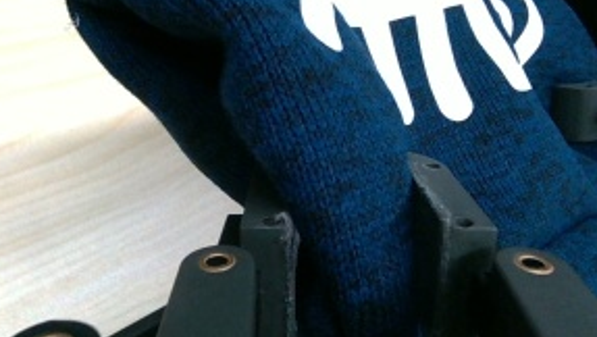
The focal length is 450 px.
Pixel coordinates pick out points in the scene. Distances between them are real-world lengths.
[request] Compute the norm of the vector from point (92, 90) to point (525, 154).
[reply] roughly 0.247 metres
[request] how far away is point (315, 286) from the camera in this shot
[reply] roughly 0.086 metres
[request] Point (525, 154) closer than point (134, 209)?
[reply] yep
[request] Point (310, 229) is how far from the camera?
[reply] roughly 0.080 metres
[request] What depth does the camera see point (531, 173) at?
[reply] roughly 0.148 metres
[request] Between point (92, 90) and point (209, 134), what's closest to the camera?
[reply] point (209, 134)
